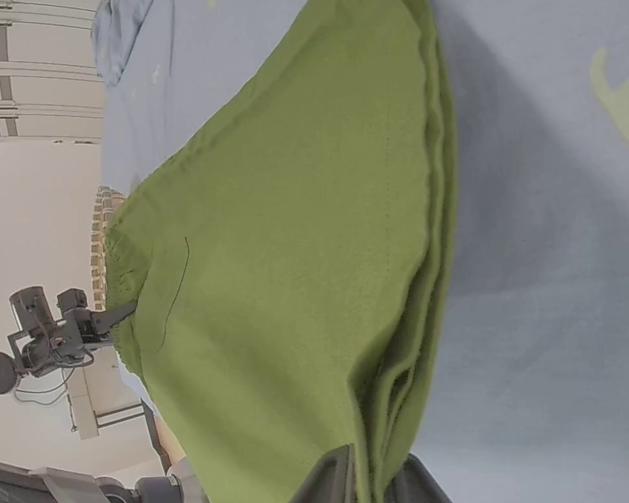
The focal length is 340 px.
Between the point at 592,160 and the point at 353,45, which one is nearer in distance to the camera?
the point at 592,160

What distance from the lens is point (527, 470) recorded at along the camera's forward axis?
103 millimetres

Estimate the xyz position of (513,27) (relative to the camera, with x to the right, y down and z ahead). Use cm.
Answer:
(7.5, -9.2, 10.7)

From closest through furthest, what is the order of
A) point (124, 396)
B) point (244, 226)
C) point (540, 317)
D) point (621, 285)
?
1. point (621, 285)
2. point (540, 317)
3. point (244, 226)
4. point (124, 396)

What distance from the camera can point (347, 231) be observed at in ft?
0.546

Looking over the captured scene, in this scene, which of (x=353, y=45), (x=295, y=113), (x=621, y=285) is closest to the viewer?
(x=621, y=285)

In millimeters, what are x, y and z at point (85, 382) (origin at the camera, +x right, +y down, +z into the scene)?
(-2143, 1141, 2691)

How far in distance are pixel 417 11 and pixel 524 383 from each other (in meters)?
0.162

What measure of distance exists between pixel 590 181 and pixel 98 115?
2.472m

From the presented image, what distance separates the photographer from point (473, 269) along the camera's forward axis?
126 mm

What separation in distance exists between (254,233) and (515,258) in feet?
0.534

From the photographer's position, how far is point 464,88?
0.126 metres

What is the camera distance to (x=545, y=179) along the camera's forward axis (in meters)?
0.102

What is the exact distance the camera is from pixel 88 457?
8.599ft

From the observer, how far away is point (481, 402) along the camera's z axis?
122 mm

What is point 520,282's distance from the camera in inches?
4.34

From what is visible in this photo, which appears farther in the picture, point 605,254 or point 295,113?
point 295,113

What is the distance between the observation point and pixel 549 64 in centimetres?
9.7

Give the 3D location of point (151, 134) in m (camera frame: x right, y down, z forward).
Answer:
(-0.276, -0.196, 0.535)

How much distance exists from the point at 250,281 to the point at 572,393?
0.195m

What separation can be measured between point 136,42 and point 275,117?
82.1 centimetres

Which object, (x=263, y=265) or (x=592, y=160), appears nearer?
(x=592, y=160)

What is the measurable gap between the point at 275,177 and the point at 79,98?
2173 mm
